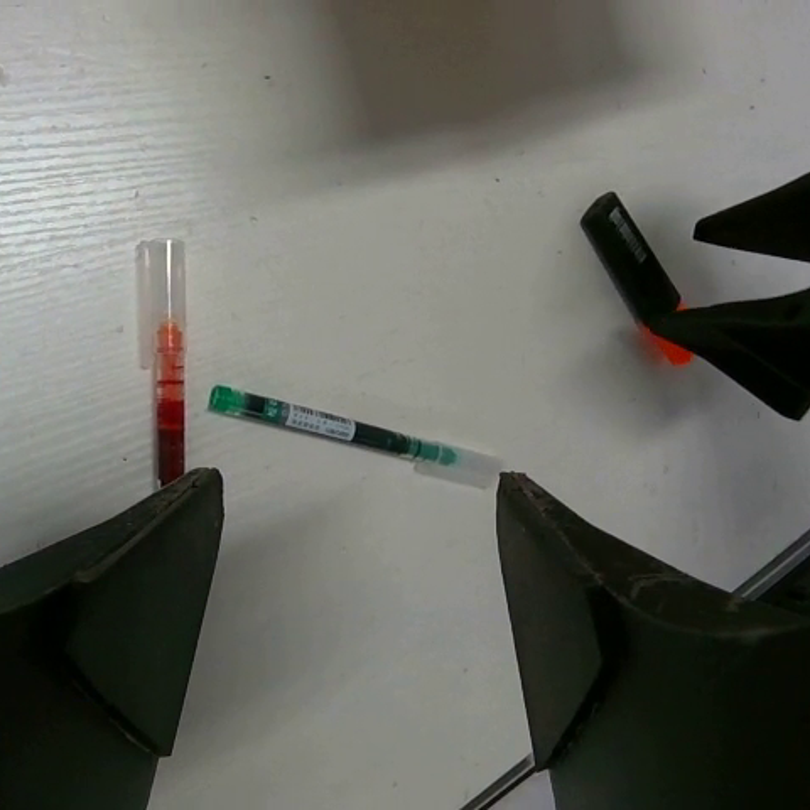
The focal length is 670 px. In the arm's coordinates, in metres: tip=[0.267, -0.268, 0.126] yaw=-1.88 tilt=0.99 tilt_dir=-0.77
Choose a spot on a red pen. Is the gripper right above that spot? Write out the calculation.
Red pen: at (162, 265)
Spot straight below the gripper: (198, 448)
Offset right in the picture ~ -0.012 m
Offset up in the picture ~ 0.065 m
Picture right, in the arm's axes = (cos(yaw), sin(yaw)) = (cos(-1.88), sin(-1.88)) = (-0.304, -0.953)
Picture up, in the arm's axes = (-sin(yaw), cos(yaw)) = (0.953, -0.304)
Move = offset right * picture right + offset up * picture up = -0.012 * (-0.304, -0.953) + 0.065 * (0.953, -0.304) = (0.066, -0.008) m
Goal = tip + move = (0.267, -0.268) + (0.066, -0.008) = (0.333, -0.276) m
Distance to move = sqrt(0.066**2 + (-0.008)**2) = 0.066 m
Lined up (within 0.02 m)? 0.066 >= 0.02, so no
